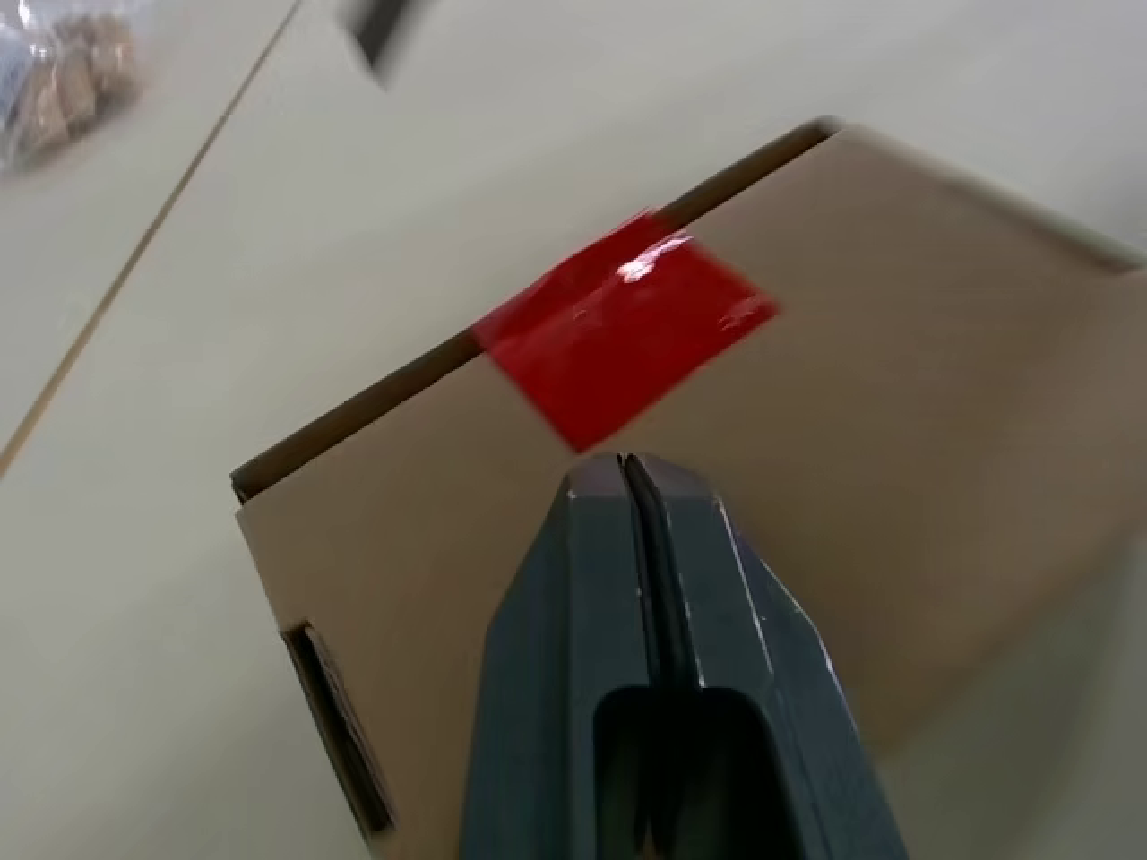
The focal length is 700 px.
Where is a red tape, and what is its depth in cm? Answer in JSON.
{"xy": [638, 309], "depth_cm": 12.5}
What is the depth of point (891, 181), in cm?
13.4
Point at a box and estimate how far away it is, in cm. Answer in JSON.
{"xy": [922, 439], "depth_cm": 10.3}
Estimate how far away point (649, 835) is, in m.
0.07
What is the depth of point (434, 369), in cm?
13.4
